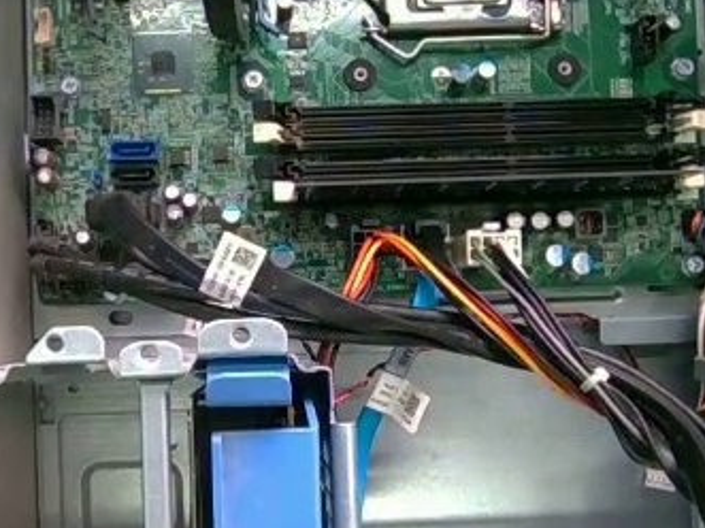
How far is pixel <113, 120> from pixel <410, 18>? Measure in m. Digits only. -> 0.11
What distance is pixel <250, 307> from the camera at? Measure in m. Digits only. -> 0.24
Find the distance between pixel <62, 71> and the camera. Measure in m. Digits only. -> 0.30
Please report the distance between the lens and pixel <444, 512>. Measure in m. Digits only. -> 0.32
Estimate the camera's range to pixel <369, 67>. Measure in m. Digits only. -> 0.31
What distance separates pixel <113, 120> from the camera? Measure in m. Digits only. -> 0.30
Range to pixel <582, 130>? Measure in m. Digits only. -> 0.31
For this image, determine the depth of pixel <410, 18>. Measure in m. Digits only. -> 0.31
